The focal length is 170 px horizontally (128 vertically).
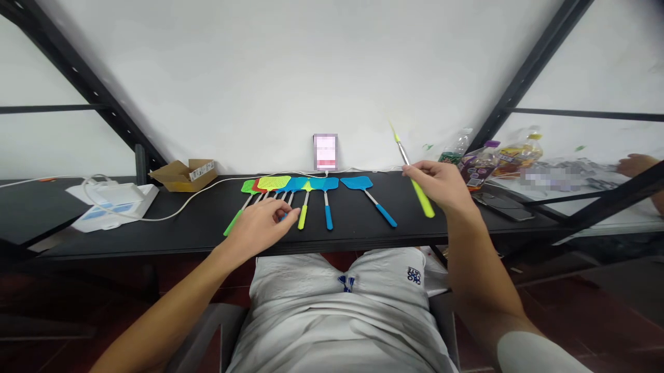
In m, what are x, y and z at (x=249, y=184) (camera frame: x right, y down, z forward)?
(-0.286, -0.013, 0.549)

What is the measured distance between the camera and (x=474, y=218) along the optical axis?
244 mm

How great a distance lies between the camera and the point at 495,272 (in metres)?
0.249

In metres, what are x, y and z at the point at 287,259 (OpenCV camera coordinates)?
(-0.137, 0.273, 0.468)

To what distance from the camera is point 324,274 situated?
42.9cm

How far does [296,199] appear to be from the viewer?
1.563 feet

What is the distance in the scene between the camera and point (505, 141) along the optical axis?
2.135 ft

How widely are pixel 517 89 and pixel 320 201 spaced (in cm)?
72.6

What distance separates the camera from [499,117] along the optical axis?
1.812ft

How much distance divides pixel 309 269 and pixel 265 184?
0.355 m

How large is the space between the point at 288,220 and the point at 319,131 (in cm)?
52.8

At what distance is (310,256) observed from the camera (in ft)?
1.645

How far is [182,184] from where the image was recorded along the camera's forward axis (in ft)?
1.682

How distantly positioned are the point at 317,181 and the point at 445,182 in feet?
1.328

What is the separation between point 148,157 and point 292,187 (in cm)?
48.9

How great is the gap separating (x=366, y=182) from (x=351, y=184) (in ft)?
0.176

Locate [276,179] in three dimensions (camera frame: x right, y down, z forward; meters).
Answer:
(-0.205, -0.035, 0.579)

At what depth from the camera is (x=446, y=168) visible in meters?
0.263
